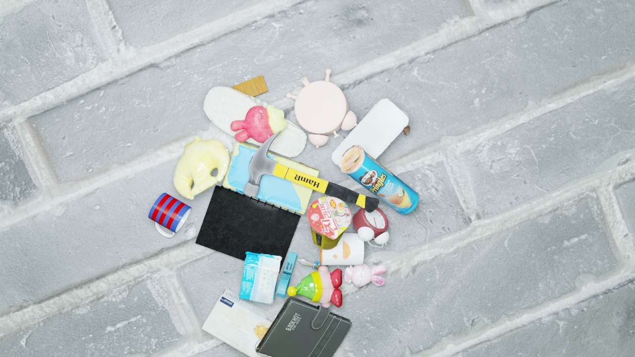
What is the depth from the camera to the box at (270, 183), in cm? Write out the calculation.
Opposite edges: (229, 163), (312, 193)
Real size across the view ≈ 22.0 cm
Apparent size = √((312 - 229)² + (193 - 163)²) = 88 px
Focal length ≈ 460 px
Depth = focal length · real size / apparent size = 460 · 22.0 / 88 = 115.0 cm
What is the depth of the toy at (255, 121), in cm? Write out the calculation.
Opposite edges: (235, 139), (281, 109)
Real size across the view ≈ 13.1 cm
Apparent size = √((281 - 235)² + (139 - 109)²) = 55 px
Depth = focal length · real size / apparent size = 460 · 13.1 / 55 = 109.6 cm
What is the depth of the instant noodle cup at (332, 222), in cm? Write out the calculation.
Opposite edges: (329, 196), (329, 249)
Real size across the view ≈ 12.6 cm
Apparent size = 249 - 196 = 53 px
Depth = focal length · real size / apparent size = 460 · 12.6 / 53 = 109.4 cm
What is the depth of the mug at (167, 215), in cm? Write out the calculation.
Opposite edges: (179, 200), (159, 233)
Real size across the view ≈ 9.8 cm
Apparent size = √((179 - 159)² + (233 - 200)²) = 39 px
Depth = focal length · real size / apparent size = 460 · 9.8 / 39 = 115.6 cm
